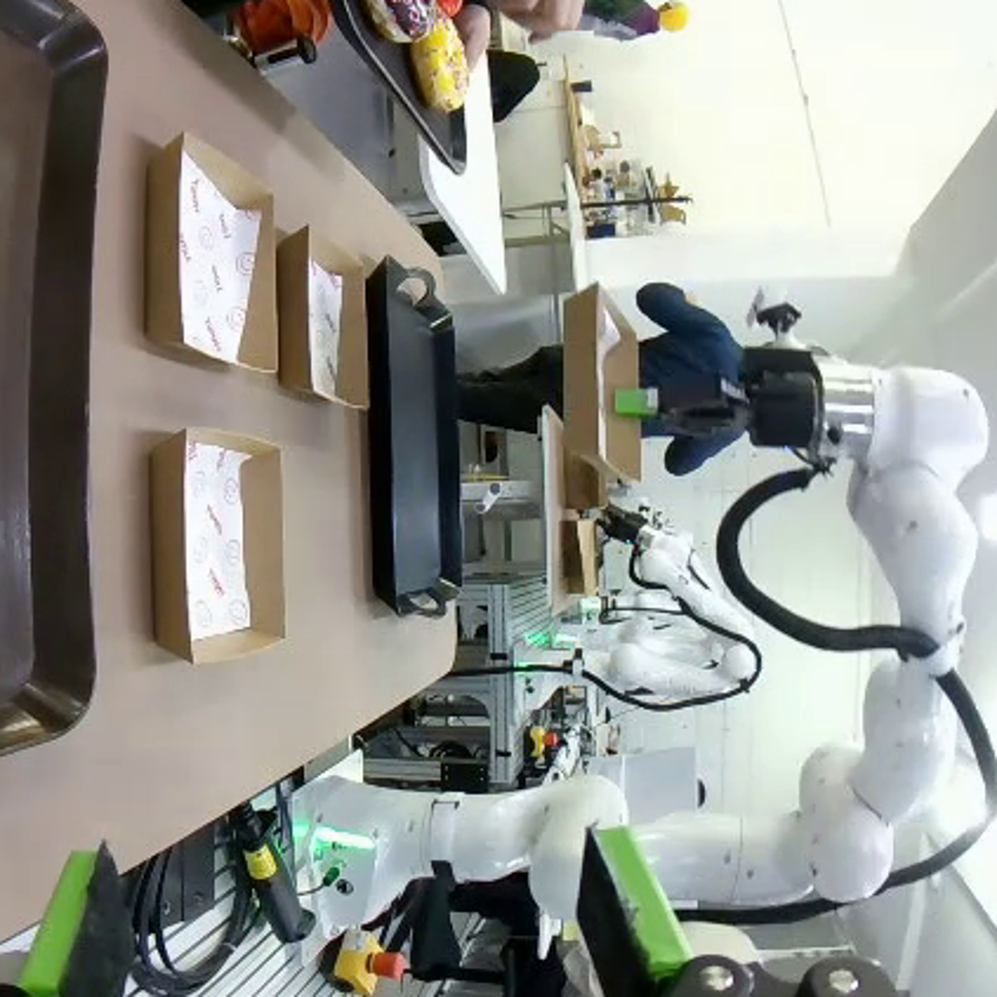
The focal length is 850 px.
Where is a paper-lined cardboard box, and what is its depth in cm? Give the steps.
Pixel: (194, 599)
Opposite edges: (218, 432), (218, 661)
Apparent size = 661 - 432 = 229 px
Real size ≈ 15.7 cm
Depth = focal length · real size / apparent size = 850 · 15.7 / 229 = 58.3 cm
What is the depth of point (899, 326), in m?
3.504
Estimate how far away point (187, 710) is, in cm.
54.1
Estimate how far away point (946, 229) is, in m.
2.720
